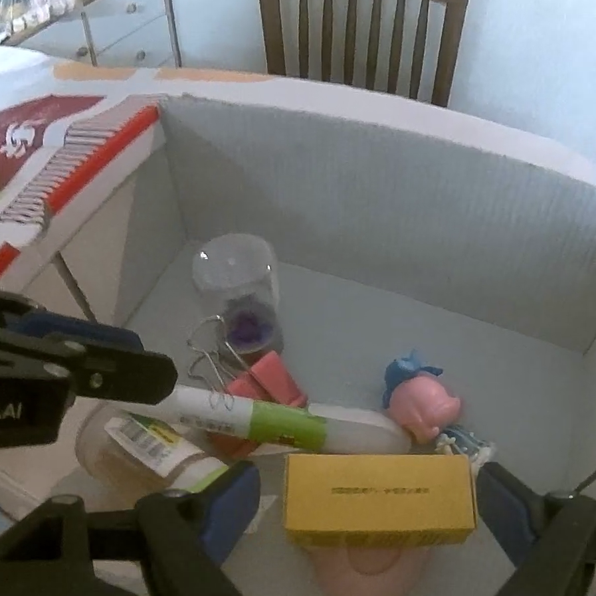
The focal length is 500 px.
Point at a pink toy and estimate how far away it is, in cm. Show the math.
Position in the image: (419, 404)
Opposite edges: (392, 418), (437, 379)
Span in pixels = sqrt((437 - 392)^2 + (418 - 379)^2) = 60 px
True span ≈ 2.8 cm
Depth = focal length * true span / span in pixels = 500 * 2.8 / 60 = 23.3 cm
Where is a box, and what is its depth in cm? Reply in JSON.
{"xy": [375, 500], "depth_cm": 17.6}
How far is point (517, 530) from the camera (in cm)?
9.9
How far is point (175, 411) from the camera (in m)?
0.206
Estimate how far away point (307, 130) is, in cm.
23.3
